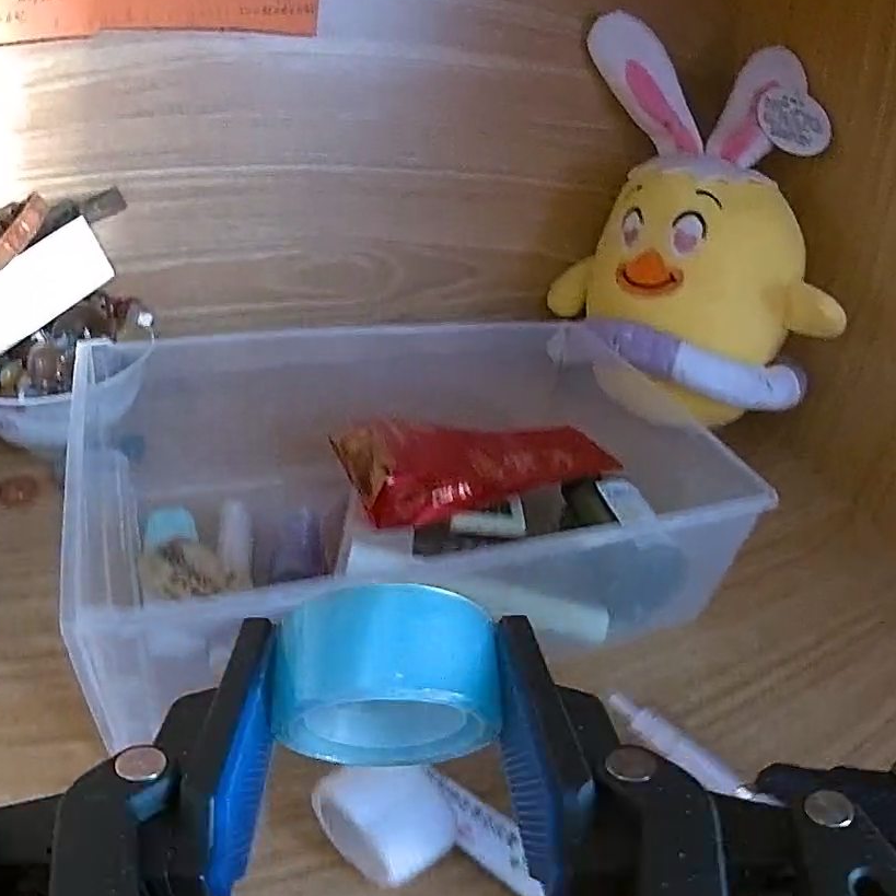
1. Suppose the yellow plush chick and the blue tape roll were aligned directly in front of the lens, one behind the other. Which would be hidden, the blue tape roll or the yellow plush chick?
The yellow plush chick.
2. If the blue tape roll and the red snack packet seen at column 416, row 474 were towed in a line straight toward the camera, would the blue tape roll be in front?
Yes.
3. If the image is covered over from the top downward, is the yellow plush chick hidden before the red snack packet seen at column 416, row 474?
Yes.
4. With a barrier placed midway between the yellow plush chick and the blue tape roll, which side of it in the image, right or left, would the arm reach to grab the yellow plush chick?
Right.
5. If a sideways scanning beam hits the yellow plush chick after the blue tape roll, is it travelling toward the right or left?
Right.
